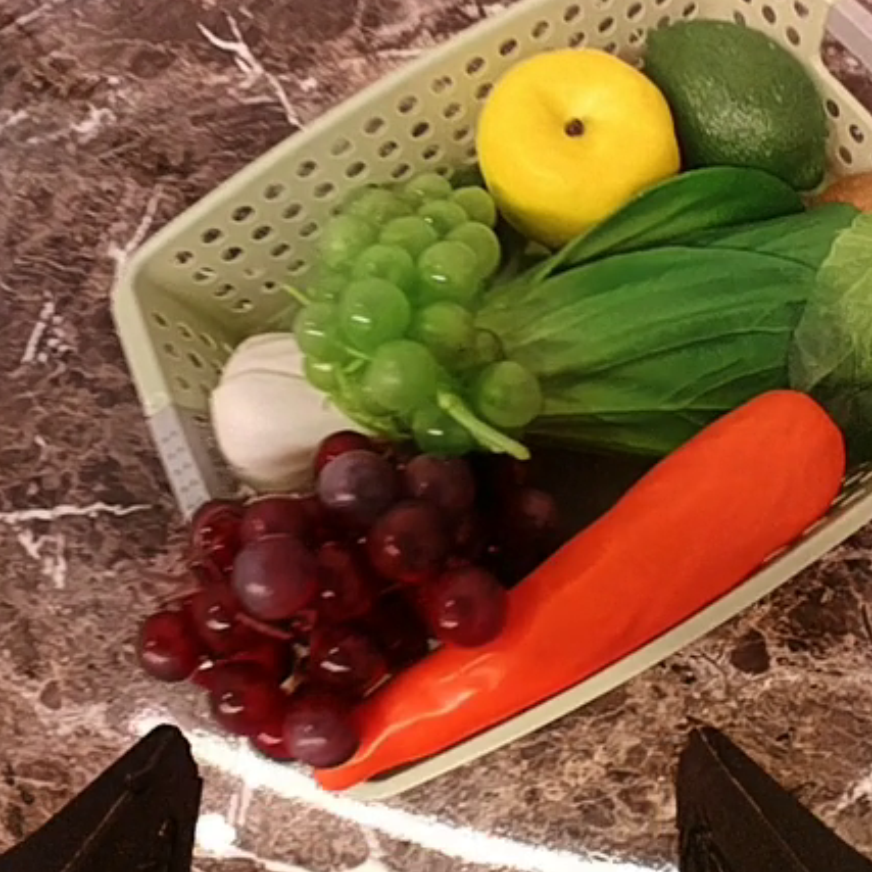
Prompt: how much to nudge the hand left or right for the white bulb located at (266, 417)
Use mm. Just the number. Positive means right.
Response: -55

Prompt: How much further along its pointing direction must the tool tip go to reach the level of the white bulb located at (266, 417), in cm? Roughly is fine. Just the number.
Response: 14

